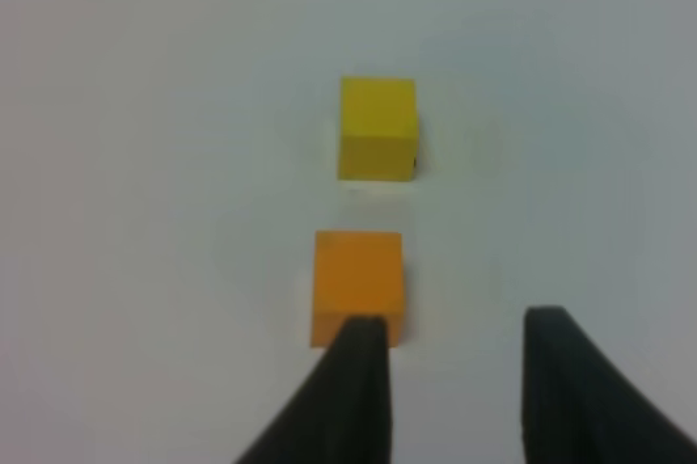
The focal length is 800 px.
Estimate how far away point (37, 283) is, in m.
0.37
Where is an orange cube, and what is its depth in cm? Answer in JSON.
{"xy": [357, 277], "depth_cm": 35.5}
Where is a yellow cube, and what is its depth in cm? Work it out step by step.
Pixel: (379, 126)
Opposite edges: (377, 179), (380, 77)
Size in the image = √((380 − 377)² + (179 − 77)²) = 102 px
Physical size ≈ 5.5 cm
Distance from the camera = focal length × physical size / size in the image = 800 × 5.5 / 102 = 43.1 cm
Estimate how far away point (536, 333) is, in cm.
10.7
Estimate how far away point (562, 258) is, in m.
0.42
